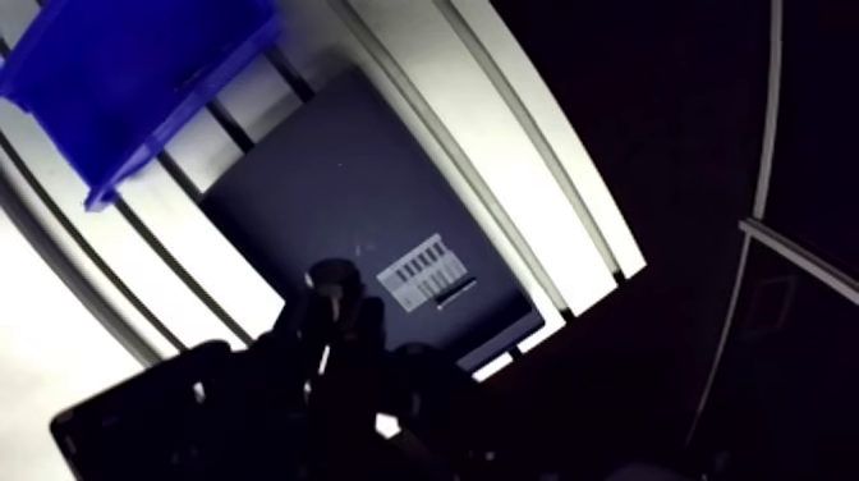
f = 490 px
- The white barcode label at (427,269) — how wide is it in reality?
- For the white barcode label at (427,269), the width is 50 mm.
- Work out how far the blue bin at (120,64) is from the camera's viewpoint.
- From where the picture was taken, the blue bin at (120,64) is about 253 mm away.
